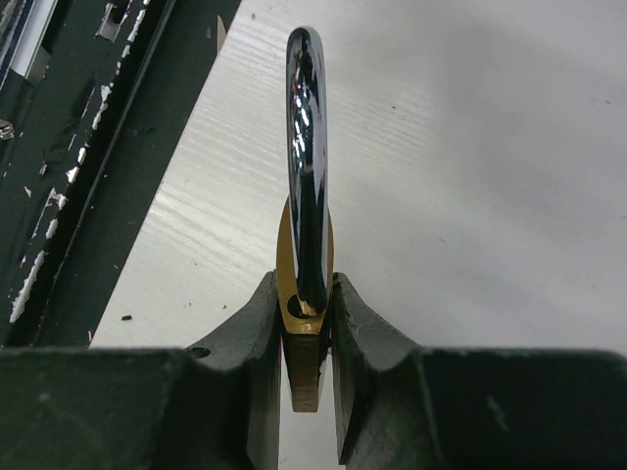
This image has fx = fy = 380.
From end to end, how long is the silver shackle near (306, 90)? It comes to about 66 mm.
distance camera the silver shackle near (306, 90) The silver shackle near (306, 90) sits about 77 mm away.
